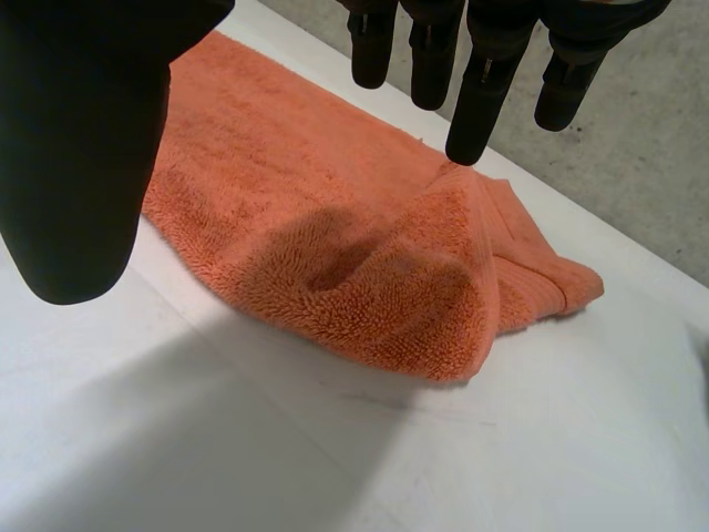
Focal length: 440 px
* **front-most of the point at (x=535, y=336), the point at (x=583, y=119):** The point at (x=535, y=336).
* **the point at (x=537, y=331) depth from viewpoint:** 27.6 cm.
* **nearer to lens (the point at (x=387, y=375) / the point at (x=401, y=41)):** The point at (x=387, y=375).
* **the point at (x=545, y=222) z distance from camera:** 49.2 cm.
* **the point at (x=532, y=203) depth from viewpoint:** 51.9 cm.
* **direct distance the point at (x=387, y=375)–the point at (x=537, y=331):** 12.5 cm.
